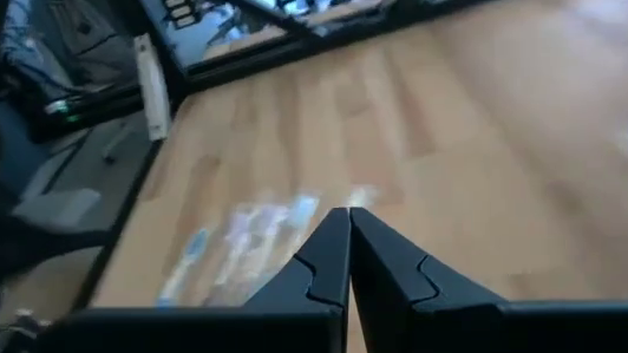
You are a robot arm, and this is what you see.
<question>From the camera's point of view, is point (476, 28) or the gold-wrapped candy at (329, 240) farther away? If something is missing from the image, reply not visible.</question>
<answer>not visible</answer>
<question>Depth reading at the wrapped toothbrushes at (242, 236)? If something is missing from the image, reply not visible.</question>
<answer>32.6 centimeters.</answer>
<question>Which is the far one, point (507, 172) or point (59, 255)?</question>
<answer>Point (59, 255).</answer>
